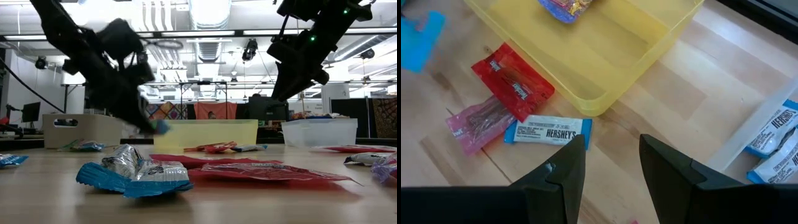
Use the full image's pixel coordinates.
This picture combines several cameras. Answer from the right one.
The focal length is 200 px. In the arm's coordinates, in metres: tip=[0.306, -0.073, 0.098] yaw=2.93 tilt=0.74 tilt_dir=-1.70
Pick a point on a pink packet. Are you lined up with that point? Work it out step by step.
Pink packet: pixel (479, 123)
Spot straight below the gripper: (616, 168)
Gap right in the image ≈ -0.149 m
Gap up in the image ≈ 0.046 m
Image right, in the arm's axes = (cos(yaw), sin(yaw)) = (cos(2.93), sin(2.93)) = (-0.978, 0.210)
Image up, in the arm's axes = (-sin(yaw), cos(yaw)) = (-0.210, -0.978)
Move = gap right × image right + gap up × image up = -0.149 × (-0.978, 0.210) + 0.046 × (-0.210, -0.978) = (0.136, -0.076) m
Target = tip + move = (0.306, -0.073) + (0.136, -0.076) = (0.442, -0.149) m
Distance to move = √(0.136² + (-0.076)²) = 0.156 m
Lined up (within 0.02 m)? 0.156 ≥ 0.02, so no
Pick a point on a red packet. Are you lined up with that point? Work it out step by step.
Red packet: pixel (512, 79)
Spot straight below the gripper: (616, 168)
Gap right in the image ≈ -0.118 m
Gap up in the image ≈ 0.097 m
Image right, in the arm's axes = (cos(yaw), sin(yaw)) = (cos(2.93), sin(2.93)) = (-0.978, 0.210)
Image up, in the arm's axes = (-sin(yaw), cos(yaw)) = (-0.210, -0.978)
Move = gap right × image right + gap up × image up = -0.118 × (-0.978, 0.210) + 0.097 × (-0.210, -0.978) = (0.095, -0.120) m
Target = tip + move = (0.306, -0.073) + (0.095, -0.120) = (0.401, -0.193) m
Distance to move = √(0.095² + (-0.120)²) = 0.153 m
Lined up (within 0.02 m)? 0.153 ≥ 0.02, so no
